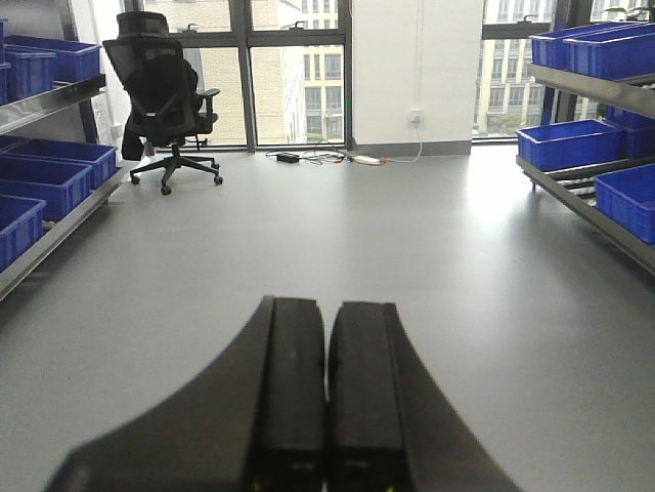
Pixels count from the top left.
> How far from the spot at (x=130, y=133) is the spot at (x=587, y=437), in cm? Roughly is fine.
My estimate is 306 cm.
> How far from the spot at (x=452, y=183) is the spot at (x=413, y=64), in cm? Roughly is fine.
My estimate is 105 cm.
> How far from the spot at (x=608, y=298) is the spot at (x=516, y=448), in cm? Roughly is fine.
My estimate is 92 cm.
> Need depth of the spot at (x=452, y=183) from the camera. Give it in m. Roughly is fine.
Roughly 3.24 m.
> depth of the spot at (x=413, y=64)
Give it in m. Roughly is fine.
It's about 3.73 m away.
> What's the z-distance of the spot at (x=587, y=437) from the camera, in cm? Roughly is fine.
The depth is 131 cm.
